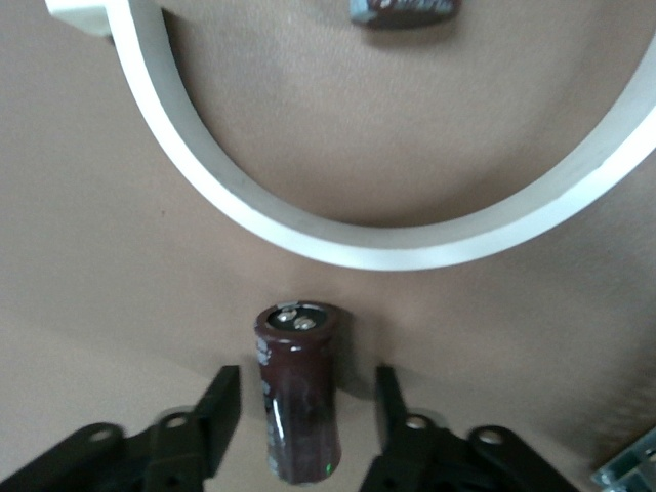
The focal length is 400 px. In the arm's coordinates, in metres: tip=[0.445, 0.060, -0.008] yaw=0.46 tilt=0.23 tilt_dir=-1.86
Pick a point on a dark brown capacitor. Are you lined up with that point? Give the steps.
Dark brown capacitor: pixel (297, 395)
Going straight down, the gripper lands at: (306, 400)
Offset right in the picture: about 0.004 m
Offset up in the picture: about 0.021 m
Picture right, in the arm's axes = (cos(yaw), sin(yaw)) = (cos(0.46), sin(0.46)) = (0.896, 0.444)
Picture up, in the arm's axes = (-sin(yaw), cos(yaw)) = (-0.444, 0.896)
Move = offset right * picture right + offset up * picture up = 0.004 * (0.896, 0.444) + 0.021 * (-0.444, 0.896) = (-0.006, 0.021) m
Target = tip + move = (0.445, 0.060) + (-0.006, 0.021) = (0.439, 0.081) m
Distance to move = sqrt((-0.006)^2 + 0.021^2) = 0.022 m
Lined up (within 0.02 m)? 0.022 >= 0.02, so no
